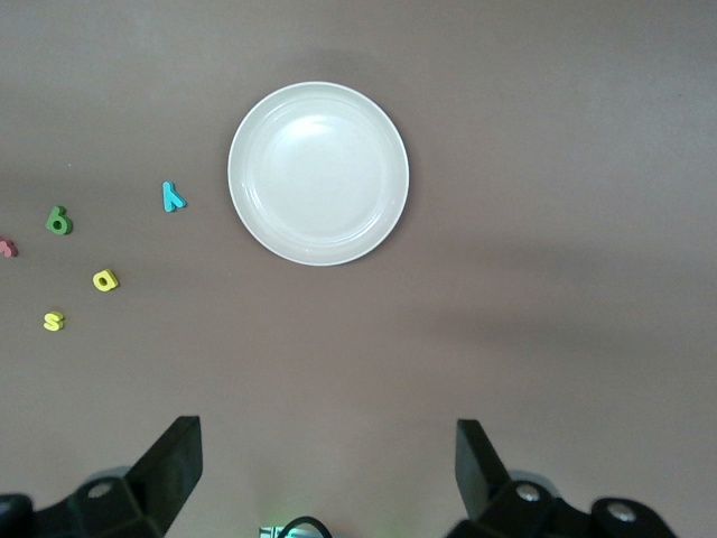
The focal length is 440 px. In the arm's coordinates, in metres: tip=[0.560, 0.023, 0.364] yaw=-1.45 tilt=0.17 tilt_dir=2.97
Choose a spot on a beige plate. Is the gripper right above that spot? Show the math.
Beige plate: pixel (318, 173)
Where the gripper would land: (363, 238)
Error right in the picture ≈ -0.050 m
Error up in the picture ≈ 0.074 m
Picture right, in the arm's axes = (cos(yaw), sin(yaw)) = (cos(-1.45), sin(-1.45)) = (0.121, -0.993)
Picture up, in the arm's axes = (-sin(yaw), cos(yaw)) = (0.993, 0.121)
Move = error right · picture right + error up · picture up = -0.050 · (0.121, -0.993) + 0.074 · (0.993, 0.121) = (0.067, 0.059) m
Goal = tip + move = (0.560, 0.023) + (0.067, 0.059) = (0.627, 0.082) m
Length of the move = √(0.067² + 0.059²) = 0.089 m
Lined up (within 0.02 m)? 0.089 ≥ 0.02, so no
